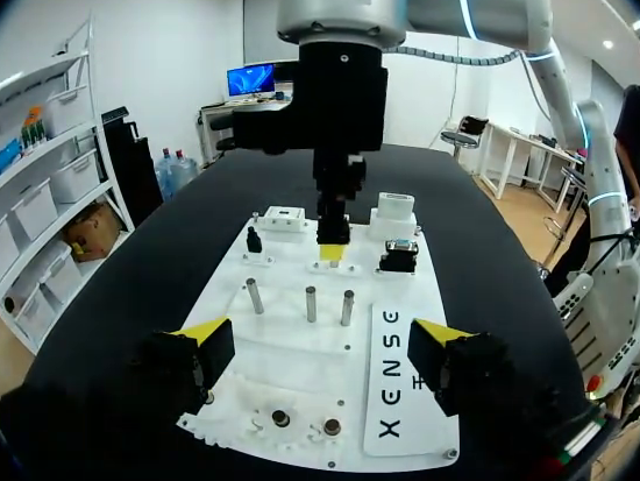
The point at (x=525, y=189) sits 224.1 cm from the camera.
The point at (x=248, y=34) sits 229.1 cm from the camera.
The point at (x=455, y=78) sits 199.7 cm from the camera.
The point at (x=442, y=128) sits 237.3 cm from the camera.
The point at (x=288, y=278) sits 26.2 cm from the camera.
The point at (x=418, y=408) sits 14.1 cm from the camera.
